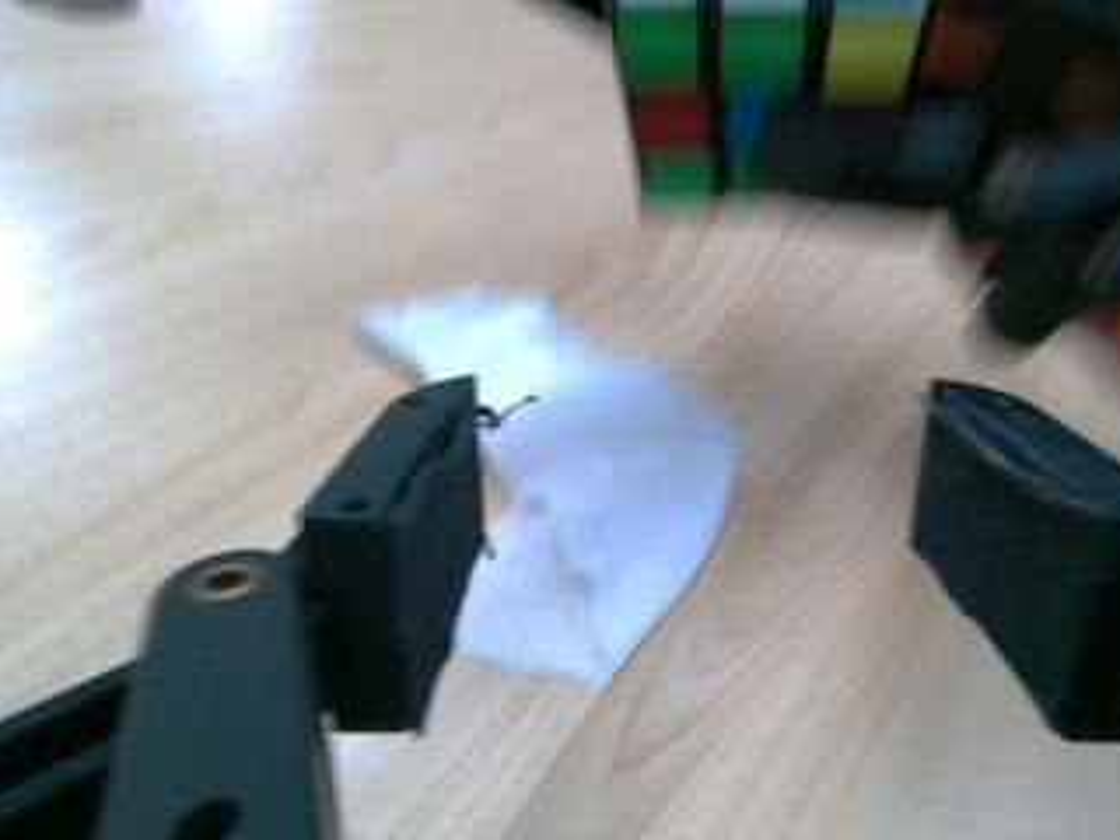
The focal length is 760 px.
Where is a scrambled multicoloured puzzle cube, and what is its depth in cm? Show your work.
Pixel: (715, 57)
Edges: (628, 99), (901, 99)
Size in the image = 901 - 628 = 273 px
True size ~ 5.3 cm
Distance = focal length * true size / size in the image = 760 * 5.3 / 273 = 14.8 cm
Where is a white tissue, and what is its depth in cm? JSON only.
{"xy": [614, 456], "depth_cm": 23.1}
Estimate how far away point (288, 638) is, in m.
0.062
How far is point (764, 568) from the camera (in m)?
0.217
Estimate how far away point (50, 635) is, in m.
0.153
